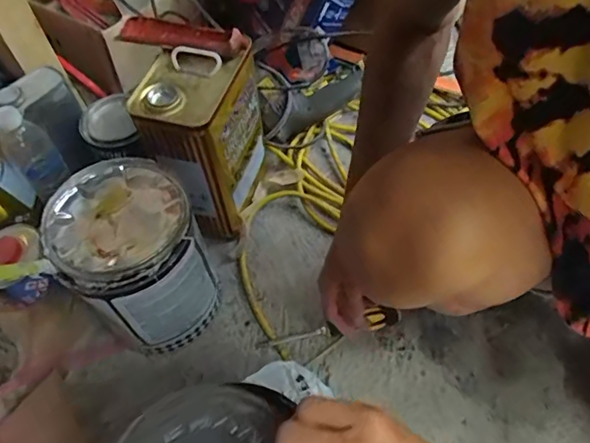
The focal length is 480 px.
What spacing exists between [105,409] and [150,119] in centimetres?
36.2

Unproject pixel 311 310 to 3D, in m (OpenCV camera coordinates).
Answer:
(0.024, 0.128, 0.698)

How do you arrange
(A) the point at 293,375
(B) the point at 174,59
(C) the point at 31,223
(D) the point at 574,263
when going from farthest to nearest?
(C) the point at 31,223 → (B) the point at 174,59 → (A) the point at 293,375 → (D) the point at 574,263

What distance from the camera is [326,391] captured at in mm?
434

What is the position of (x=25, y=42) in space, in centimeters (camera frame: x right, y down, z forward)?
(-40.9, -27.2, 73.7)

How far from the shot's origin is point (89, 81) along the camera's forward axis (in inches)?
33.09

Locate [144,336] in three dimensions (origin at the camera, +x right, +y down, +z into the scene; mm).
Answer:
(-183, 141, 591)

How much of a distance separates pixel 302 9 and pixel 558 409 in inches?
27.29

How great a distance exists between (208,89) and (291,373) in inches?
13.27

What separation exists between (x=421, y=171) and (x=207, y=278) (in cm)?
36.3

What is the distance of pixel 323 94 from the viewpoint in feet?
2.592

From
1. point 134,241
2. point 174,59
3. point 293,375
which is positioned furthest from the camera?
point 174,59

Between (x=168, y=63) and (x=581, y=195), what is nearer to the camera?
(x=581, y=195)

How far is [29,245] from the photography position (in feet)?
2.271

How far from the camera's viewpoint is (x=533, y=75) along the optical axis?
10.61 inches

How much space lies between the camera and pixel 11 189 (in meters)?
0.681

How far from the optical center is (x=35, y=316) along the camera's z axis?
69.7cm

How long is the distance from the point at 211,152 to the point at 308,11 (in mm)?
343

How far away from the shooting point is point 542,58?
260mm

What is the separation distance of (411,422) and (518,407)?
137 mm

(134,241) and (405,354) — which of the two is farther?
(405,354)

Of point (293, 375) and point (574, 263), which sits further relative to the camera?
point (293, 375)

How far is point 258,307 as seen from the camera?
26.91 inches
